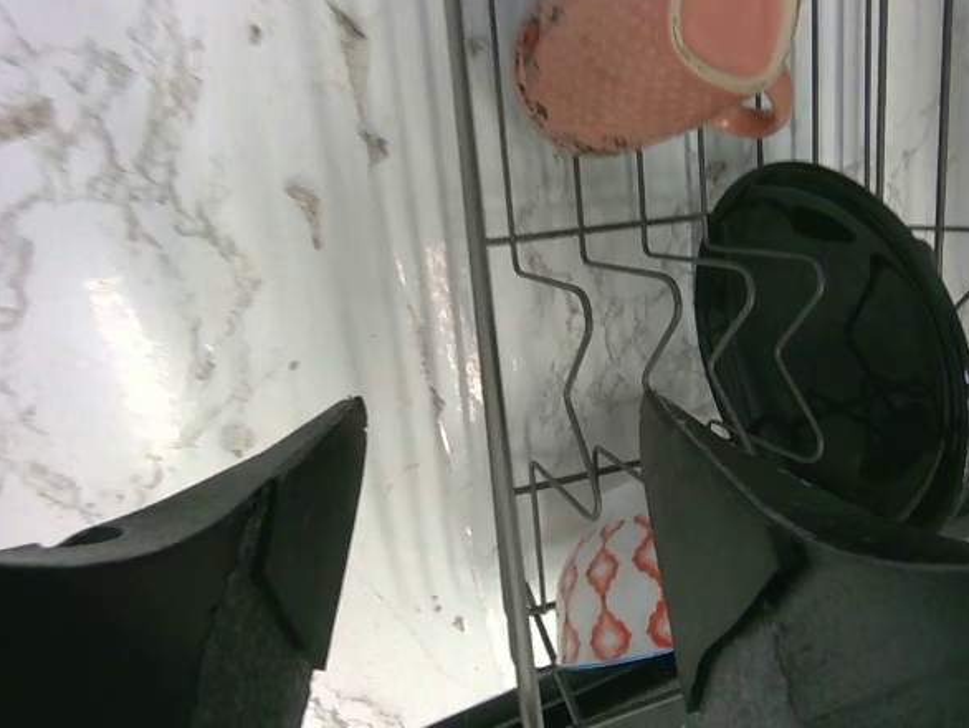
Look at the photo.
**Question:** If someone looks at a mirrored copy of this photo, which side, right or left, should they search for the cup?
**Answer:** Left

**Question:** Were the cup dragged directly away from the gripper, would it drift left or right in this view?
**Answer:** Right

